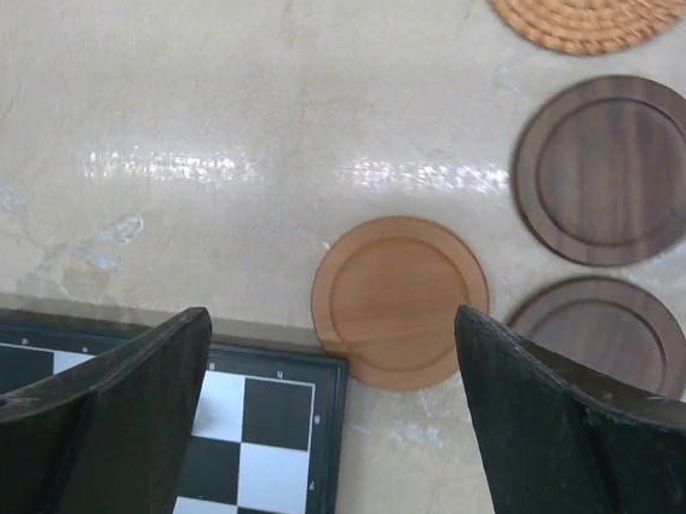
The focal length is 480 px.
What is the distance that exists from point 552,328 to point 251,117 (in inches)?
7.33

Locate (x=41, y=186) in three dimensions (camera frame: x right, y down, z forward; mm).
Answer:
(-171, -40, 265)

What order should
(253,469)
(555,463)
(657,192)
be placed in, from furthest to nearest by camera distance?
(253,469) > (657,192) > (555,463)

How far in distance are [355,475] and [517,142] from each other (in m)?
0.195

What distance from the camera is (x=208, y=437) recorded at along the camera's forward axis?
24.5 cm

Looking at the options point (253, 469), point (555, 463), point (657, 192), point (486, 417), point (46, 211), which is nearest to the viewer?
point (555, 463)

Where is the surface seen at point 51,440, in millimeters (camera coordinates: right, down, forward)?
(-42, 27, 68)

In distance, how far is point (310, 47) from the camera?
242mm

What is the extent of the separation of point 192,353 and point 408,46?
183 millimetres

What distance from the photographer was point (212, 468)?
9.72 inches

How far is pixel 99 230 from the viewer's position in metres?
0.264

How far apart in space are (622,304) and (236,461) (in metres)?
0.208

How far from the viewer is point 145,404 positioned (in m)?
0.100

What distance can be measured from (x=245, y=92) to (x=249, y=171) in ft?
0.133

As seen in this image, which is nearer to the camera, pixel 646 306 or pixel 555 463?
pixel 555 463

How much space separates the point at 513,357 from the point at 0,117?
11.79 inches

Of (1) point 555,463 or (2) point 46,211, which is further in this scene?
(2) point 46,211

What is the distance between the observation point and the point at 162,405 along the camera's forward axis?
0.110 metres

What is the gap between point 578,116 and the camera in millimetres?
225

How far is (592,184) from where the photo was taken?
0.743ft

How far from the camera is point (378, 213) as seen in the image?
0.245m

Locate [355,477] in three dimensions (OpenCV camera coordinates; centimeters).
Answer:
(0.7, 12.1, 26.0)

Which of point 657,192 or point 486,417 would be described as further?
point 657,192
